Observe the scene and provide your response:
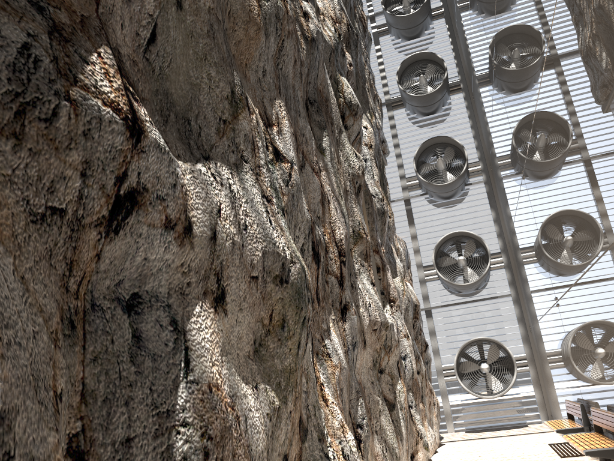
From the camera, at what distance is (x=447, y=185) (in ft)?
52.0

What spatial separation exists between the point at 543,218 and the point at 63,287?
8.80 m

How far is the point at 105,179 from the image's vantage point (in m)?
2.16

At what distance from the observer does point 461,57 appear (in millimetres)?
18009

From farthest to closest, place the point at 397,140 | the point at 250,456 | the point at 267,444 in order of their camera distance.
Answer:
the point at 397,140 > the point at 267,444 > the point at 250,456

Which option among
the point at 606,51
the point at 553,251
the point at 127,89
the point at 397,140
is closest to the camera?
the point at 127,89

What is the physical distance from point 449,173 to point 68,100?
597 inches

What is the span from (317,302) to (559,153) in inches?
162

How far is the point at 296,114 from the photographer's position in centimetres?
562

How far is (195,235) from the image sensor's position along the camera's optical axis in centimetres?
280

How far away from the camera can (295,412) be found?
363cm

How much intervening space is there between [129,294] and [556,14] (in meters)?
5.48

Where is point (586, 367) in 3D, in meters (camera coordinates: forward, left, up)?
(8.22, -4.32, -2.12)

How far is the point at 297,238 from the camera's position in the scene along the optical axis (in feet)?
15.8

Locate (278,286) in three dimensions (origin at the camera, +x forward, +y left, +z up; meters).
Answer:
(3.56, 0.19, -0.37)

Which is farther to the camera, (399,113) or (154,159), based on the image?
(399,113)

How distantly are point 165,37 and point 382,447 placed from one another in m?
5.35

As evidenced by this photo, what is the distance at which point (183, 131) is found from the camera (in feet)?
10.6

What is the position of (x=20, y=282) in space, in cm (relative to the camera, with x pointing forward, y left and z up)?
(166, 90, -16)

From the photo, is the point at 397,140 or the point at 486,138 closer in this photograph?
the point at 486,138

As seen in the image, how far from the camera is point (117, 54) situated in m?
2.54

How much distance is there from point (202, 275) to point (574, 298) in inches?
274

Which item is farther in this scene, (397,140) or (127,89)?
(397,140)
